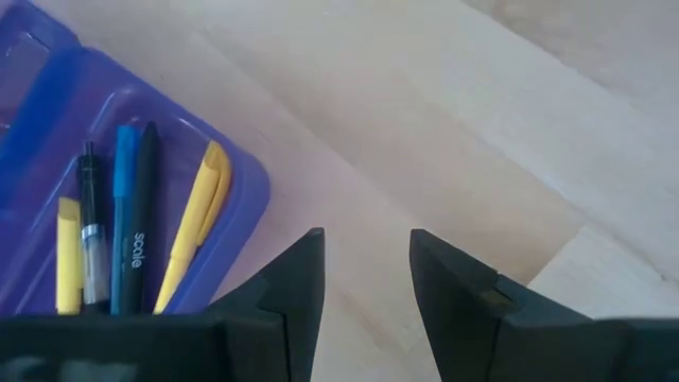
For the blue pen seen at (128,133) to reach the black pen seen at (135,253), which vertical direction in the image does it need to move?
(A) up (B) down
(B) down
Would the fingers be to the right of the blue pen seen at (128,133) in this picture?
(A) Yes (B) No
(A) Yes
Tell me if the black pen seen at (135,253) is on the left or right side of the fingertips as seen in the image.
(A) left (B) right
(A) left
